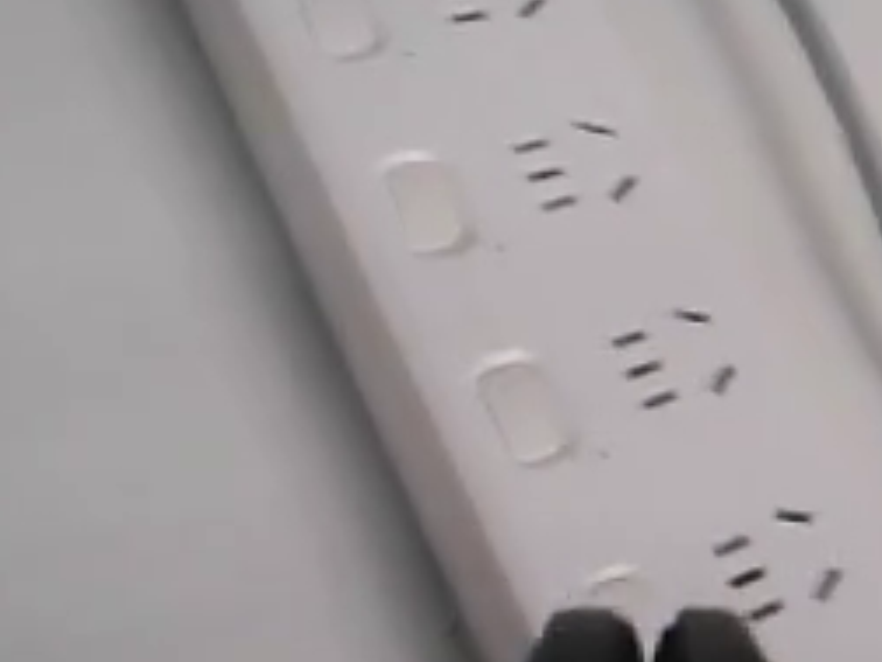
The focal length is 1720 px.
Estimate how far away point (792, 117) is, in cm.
38.8
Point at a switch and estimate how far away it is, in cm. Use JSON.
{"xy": [512, 387], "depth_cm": 29.8}
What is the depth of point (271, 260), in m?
0.32
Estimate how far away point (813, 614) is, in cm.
30.3
